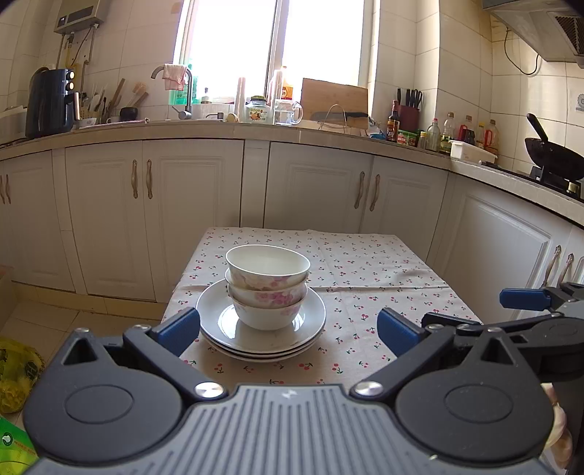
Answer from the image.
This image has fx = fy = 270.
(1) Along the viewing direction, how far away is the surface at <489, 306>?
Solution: about 75.2 centimeters
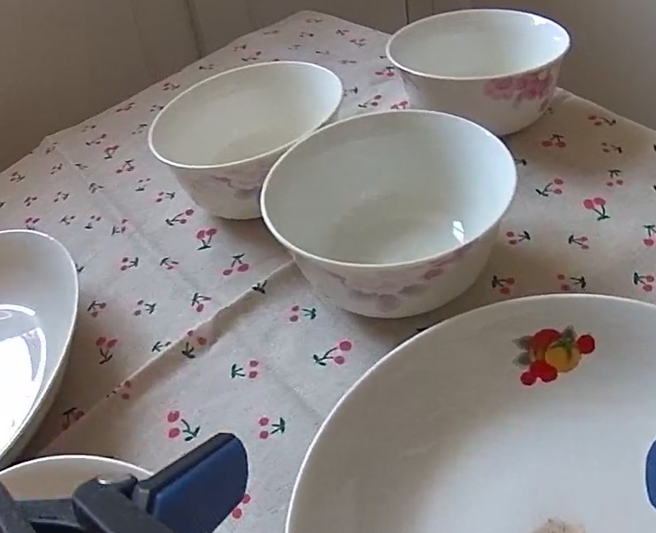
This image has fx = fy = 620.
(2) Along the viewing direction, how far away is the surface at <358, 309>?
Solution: about 25.5 centimeters
